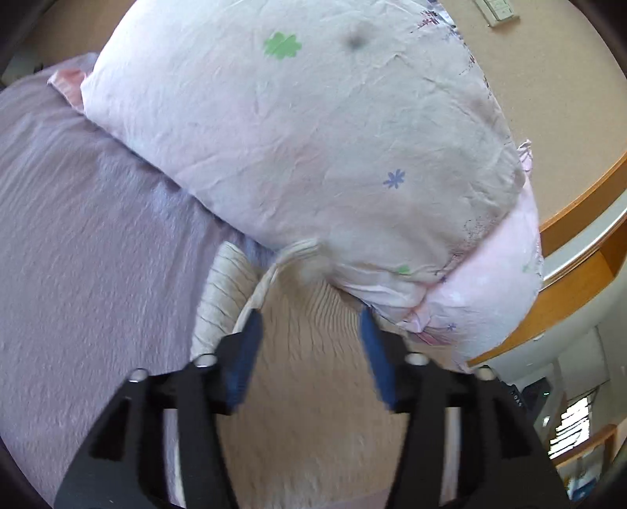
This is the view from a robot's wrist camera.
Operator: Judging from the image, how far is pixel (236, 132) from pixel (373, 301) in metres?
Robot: 0.244 meters
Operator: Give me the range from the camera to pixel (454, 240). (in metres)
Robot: 0.264 meters
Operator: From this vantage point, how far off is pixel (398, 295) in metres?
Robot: 0.290 meters
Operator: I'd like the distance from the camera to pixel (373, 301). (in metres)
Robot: 0.293 meters
